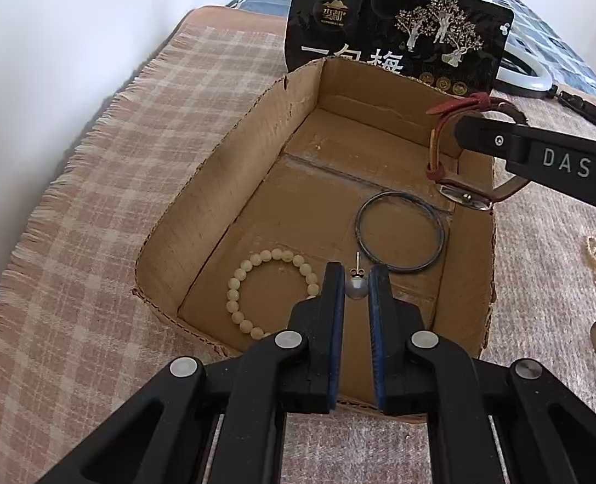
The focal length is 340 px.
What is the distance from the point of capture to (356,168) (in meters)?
0.280

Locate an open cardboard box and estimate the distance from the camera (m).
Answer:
[199, 199], 0.197 m

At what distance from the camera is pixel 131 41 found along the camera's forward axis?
1.085 ft

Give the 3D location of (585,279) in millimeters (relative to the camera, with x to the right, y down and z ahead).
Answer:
(260, 48, 229)

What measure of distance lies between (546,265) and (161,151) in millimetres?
361

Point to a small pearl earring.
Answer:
(356,285)

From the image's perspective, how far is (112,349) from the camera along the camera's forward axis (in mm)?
192

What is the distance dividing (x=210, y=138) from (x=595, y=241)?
0.407 meters

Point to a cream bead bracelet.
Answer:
[265,292]

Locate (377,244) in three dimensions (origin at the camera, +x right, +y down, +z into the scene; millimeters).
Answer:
(58, 2, 243)

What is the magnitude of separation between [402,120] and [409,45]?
0.090 meters

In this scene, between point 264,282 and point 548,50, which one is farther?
point 548,50

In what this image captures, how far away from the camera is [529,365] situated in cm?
6.0

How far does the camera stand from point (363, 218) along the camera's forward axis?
0.253 meters

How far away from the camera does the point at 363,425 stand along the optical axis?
0.589 ft

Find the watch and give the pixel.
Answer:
(454,171)

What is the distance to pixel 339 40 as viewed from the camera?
0.304 m

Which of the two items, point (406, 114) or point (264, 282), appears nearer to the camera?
point (264, 282)

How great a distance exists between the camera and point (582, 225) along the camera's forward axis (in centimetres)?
26.8

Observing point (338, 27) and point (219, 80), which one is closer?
point (338, 27)

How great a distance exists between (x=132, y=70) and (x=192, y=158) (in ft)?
0.651

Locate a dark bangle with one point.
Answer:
(401, 232)
